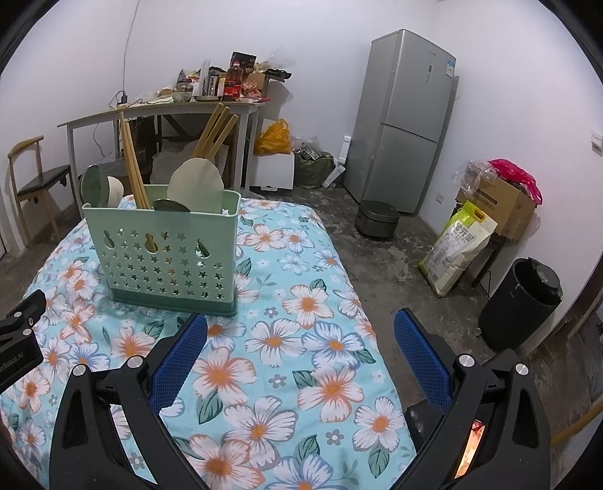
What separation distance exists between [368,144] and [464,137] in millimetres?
881

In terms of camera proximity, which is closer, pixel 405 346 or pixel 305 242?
pixel 405 346

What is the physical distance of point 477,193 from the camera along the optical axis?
102.3 centimetres

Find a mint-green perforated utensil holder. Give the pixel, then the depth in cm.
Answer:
[170, 253], 20.2 cm

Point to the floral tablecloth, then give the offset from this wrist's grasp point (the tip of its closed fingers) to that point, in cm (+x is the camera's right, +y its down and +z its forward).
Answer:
[302, 339], offset (0.2, 6.4, 11.7)

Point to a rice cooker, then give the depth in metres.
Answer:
[377,222], 1.418 metres

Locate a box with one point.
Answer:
(501,204)

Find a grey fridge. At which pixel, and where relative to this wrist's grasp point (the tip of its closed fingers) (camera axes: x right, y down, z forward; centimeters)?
(407, 121), offset (85.7, -105.4, 135.5)

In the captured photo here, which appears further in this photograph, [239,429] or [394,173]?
[394,173]

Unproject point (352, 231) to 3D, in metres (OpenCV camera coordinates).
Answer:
(0.367, -0.127, 1.549)

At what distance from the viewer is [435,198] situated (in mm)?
1840

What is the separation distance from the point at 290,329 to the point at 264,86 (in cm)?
200.2

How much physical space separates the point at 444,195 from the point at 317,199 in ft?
3.760

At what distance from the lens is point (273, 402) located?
18.2 centimetres

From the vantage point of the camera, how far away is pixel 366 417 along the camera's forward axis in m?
0.179

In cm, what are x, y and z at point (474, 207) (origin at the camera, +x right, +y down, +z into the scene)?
(97.3, -23.5, 100.0)

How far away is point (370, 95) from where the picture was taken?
5.435ft

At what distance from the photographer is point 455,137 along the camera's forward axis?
4.945ft

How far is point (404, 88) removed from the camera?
132.2cm

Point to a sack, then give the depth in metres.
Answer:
(460, 245), 0.989 metres

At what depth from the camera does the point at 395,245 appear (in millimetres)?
1488

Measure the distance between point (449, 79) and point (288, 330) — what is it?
2.256 m

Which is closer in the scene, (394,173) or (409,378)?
(409,378)
